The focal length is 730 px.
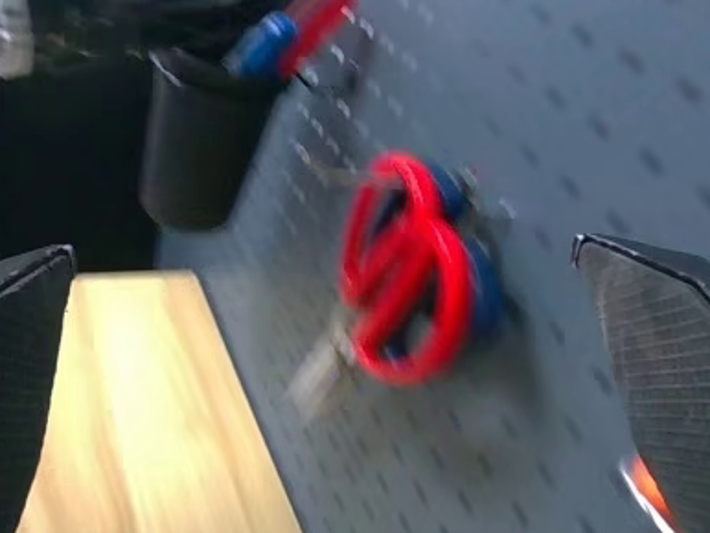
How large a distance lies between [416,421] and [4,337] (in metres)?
0.289

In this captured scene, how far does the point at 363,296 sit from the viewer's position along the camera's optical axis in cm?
30.9

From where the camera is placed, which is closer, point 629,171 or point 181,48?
point 629,171

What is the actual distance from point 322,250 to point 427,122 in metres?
0.123

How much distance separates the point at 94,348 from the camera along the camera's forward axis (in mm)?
547

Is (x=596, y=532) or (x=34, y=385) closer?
(x=34, y=385)

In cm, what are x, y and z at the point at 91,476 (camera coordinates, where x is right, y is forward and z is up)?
(-16.7, 45.1, -13.3)

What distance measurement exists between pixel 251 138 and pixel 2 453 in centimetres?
32.0

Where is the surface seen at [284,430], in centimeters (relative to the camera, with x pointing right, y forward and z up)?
(-4.8, 49.1, -10.9)

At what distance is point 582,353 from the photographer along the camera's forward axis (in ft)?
0.853

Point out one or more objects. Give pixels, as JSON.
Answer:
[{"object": "black cup", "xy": [197, 142]}]

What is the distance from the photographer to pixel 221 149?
1.256 feet

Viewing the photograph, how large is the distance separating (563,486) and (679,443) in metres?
0.194

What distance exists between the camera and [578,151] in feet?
0.832

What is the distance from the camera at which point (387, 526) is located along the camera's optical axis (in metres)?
0.379

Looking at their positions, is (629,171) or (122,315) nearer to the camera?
(629,171)

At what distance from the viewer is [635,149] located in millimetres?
234

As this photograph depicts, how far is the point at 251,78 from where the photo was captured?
35.4cm
